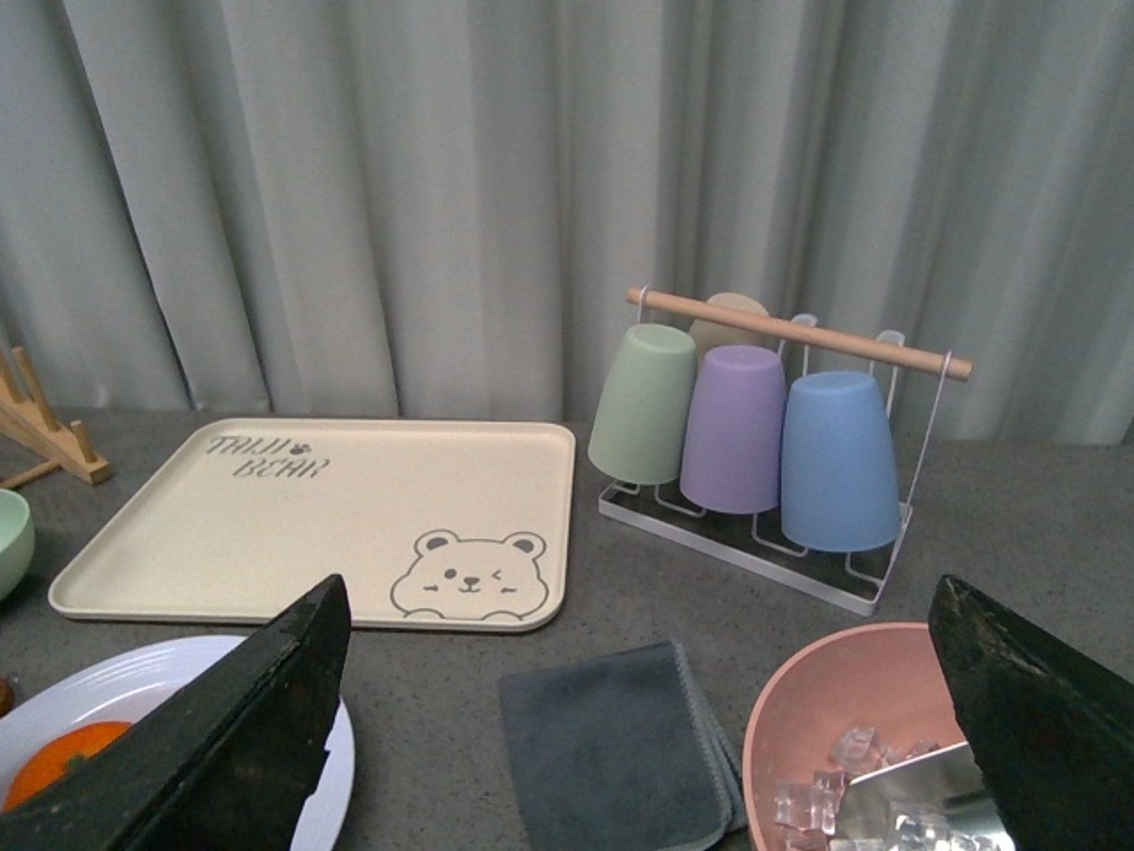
Splitting the picture with one vertical line so the orange at x=77, y=745 and the blue cup at x=840, y=506 land on different sides, which side gets the blue cup at x=840, y=506: right or left?
right
If a line-scan sensor read this frame column by column starting from the right edge, which would it capture first, the purple cup at x=730, y=460 or the orange at x=77, y=745?
the purple cup
Of left or right, which half of the picture lacks the blue cup at x=840, y=506?
left
The plate at x=124, y=687 gets reached by a sideways scan starting at the image centre if the scan goes which way, left or right?
left
